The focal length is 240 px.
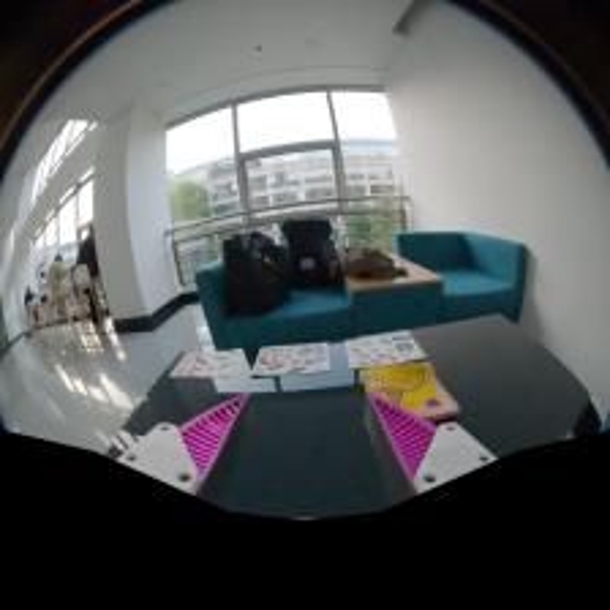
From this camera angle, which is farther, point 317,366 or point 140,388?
point 140,388

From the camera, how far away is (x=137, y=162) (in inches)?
77.08

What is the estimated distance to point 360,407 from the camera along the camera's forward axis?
0.45 m

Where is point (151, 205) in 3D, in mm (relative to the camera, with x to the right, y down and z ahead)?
(-2013, -1287, 2415)

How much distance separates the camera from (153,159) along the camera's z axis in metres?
2.28

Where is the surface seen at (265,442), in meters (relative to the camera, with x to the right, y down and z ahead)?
(-0.075, 0.259, 0.389)

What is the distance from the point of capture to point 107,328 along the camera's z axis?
2.62 metres

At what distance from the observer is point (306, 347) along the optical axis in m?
0.71

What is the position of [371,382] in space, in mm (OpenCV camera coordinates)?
(142, 168, 479)

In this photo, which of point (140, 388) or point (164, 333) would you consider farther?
point (164, 333)

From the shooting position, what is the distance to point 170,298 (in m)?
2.88

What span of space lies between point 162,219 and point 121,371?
2137 millimetres

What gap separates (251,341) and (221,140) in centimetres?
302.5

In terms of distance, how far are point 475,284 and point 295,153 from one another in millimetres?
2668

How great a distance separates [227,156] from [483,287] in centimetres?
325.7

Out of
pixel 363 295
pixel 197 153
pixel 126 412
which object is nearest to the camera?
pixel 363 295

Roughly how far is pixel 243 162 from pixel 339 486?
3.40 m

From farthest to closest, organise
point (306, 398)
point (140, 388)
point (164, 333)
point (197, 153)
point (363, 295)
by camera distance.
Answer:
point (197, 153) > point (164, 333) > point (140, 388) > point (363, 295) > point (306, 398)

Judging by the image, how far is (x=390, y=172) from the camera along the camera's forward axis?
262.1 cm

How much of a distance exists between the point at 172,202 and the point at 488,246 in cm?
377.8

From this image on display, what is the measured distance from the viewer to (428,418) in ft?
1.20

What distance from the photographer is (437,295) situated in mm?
1002

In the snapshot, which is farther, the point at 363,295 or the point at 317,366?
the point at 363,295
